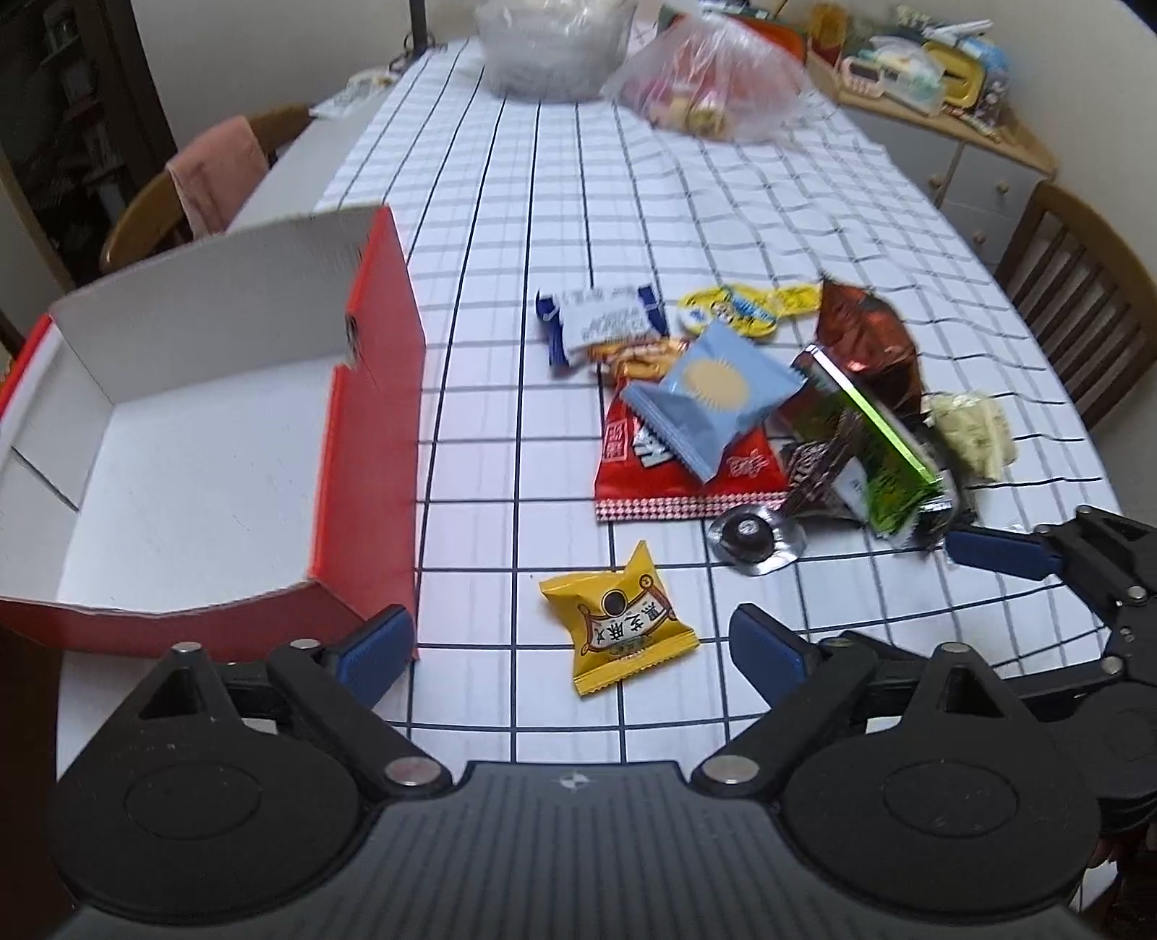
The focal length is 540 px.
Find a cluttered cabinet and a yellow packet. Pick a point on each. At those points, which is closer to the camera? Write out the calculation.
Cluttered cabinet: pixel (938, 109), depth ≈ 63.0 cm
Yellow packet: pixel (617, 627), depth ≈ 21.7 cm
Comparison: 21.7 < 63.0
Closer: yellow packet
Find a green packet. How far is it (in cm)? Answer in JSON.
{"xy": [881, 447], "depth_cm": 24.6}
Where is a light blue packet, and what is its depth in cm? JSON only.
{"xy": [711, 397], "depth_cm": 25.0}
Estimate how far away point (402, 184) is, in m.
0.45
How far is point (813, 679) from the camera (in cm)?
8.0
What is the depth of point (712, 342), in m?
0.27
